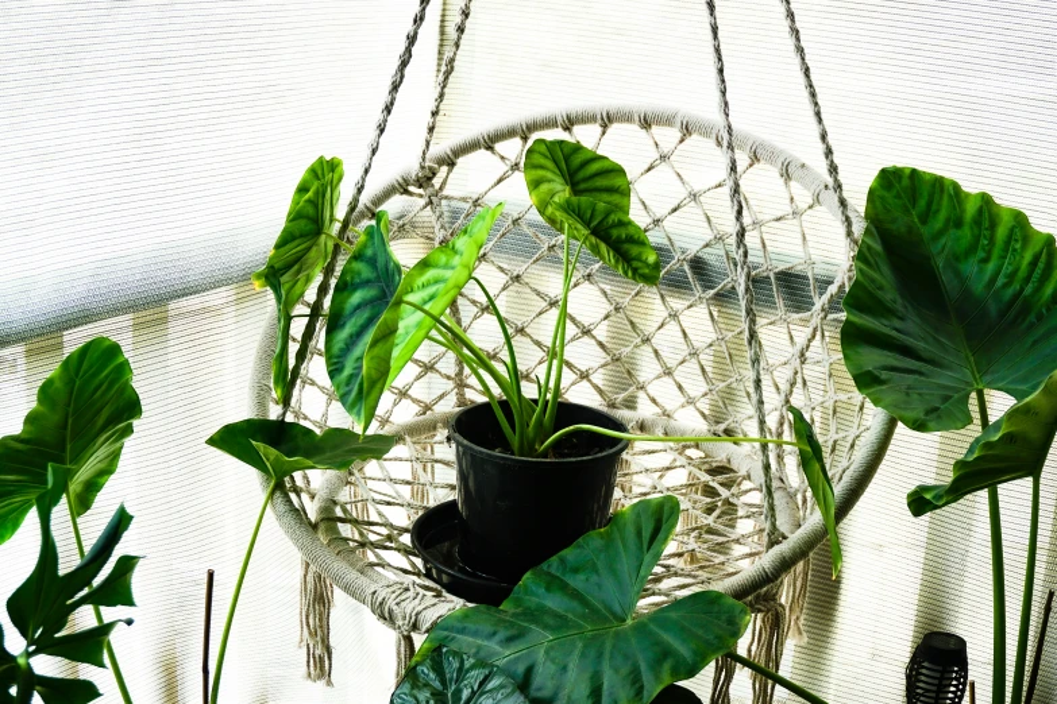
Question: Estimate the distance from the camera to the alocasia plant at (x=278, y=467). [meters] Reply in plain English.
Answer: I'd estimate 1.72 meters.

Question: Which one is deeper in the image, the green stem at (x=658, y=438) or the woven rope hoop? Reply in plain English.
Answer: The woven rope hoop is the farther one.

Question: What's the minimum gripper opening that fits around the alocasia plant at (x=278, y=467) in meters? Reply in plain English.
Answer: It measures about 0.19 meters.

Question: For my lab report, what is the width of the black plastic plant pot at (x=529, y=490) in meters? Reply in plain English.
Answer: It measures about 0.22 meters.

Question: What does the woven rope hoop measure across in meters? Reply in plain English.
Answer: Best guess: 0.88 meters.

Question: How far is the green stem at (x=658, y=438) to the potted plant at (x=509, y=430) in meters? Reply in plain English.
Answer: I'd say 0.21 meters.

